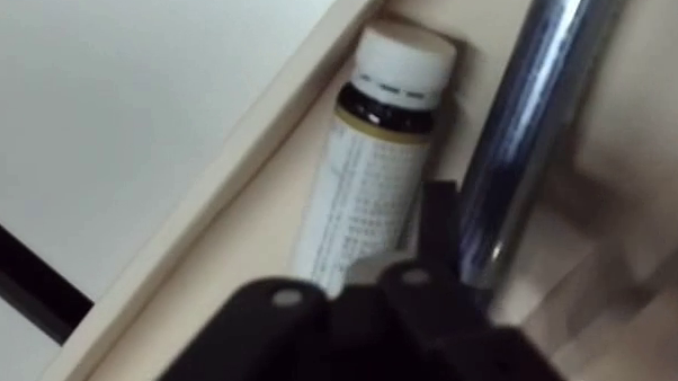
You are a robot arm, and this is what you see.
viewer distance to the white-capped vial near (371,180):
0.189 m
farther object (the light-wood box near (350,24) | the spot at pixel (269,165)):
the spot at pixel (269,165)
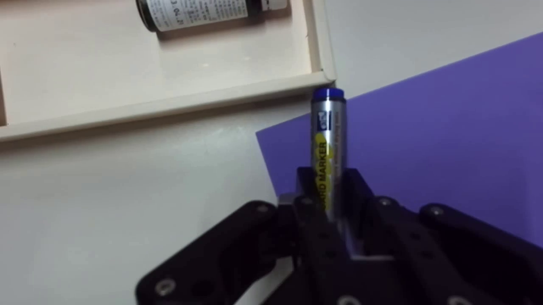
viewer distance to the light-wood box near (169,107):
0.158 m
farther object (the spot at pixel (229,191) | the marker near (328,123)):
the spot at pixel (229,191)
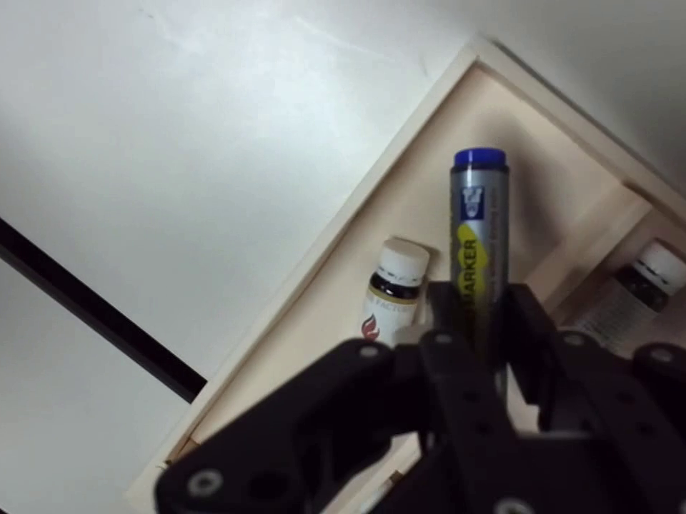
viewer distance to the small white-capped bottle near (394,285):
0.226 m
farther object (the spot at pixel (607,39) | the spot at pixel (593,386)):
the spot at pixel (607,39)
